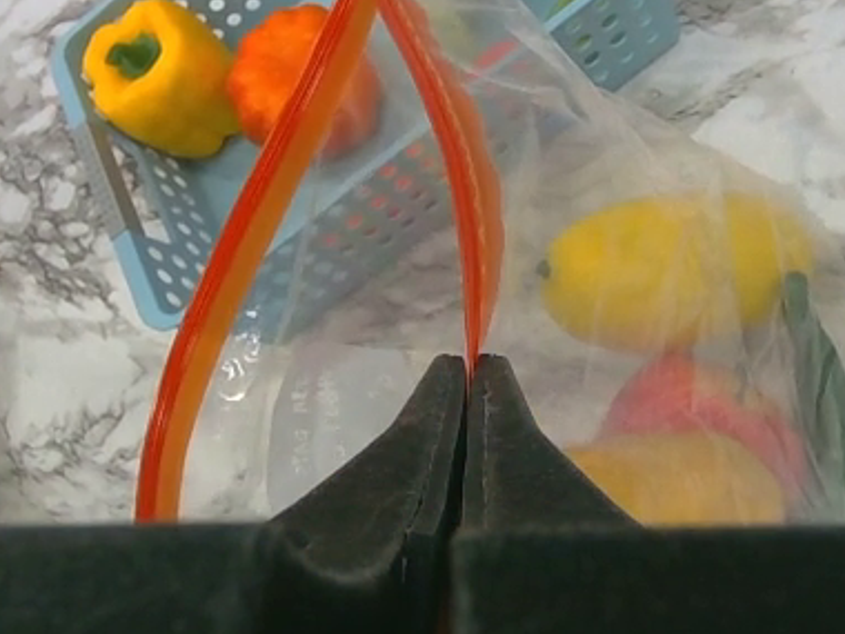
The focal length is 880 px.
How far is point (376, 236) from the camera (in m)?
0.429
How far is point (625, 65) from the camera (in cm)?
42.5
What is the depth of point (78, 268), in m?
0.548
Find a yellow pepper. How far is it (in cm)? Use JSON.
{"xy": [156, 65], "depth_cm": 45.6}
